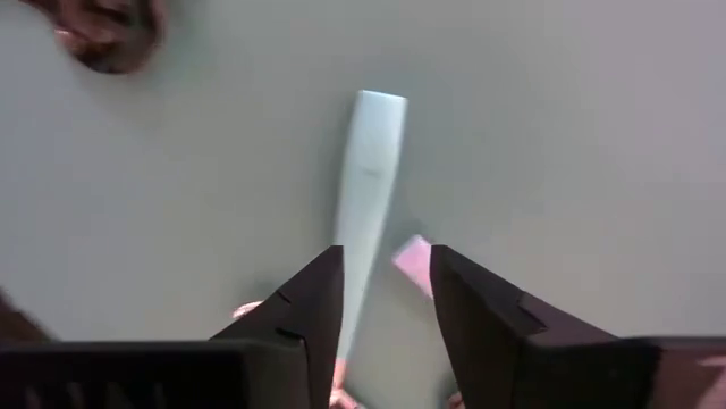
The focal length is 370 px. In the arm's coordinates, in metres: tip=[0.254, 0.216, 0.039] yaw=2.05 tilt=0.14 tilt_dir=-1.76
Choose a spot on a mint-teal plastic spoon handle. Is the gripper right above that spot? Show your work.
Mint-teal plastic spoon handle: at (369, 170)
Spot straight below the gripper: (399, 225)
Error right in the image ≈ -0.012 m
Error up in the image ≈ 0.022 m
Image right, in the arm's axes = (cos(yaw), sin(yaw)) = (cos(2.05), sin(2.05)) = (-0.461, 0.887)
Image up, in the arm's axes = (-sin(yaw), cos(yaw)) = (-0.887, -0.461)
Move = error right * image right + error up * image up = -0.012 * (-0.461, 0.887) + 0.022 * (-0.887, -0.461) = (-0.014, -0.021) m
Goal = tip + move = (0.254, 0.216) + (-0.014, -0.021) = (0.240, 0.195) m
Length of the move = sqrt((-0.014)^2 + (-0.021)^2) = 0.025 m
Lined up (within 0.02 m)? 0.025 >= 0.02, so no
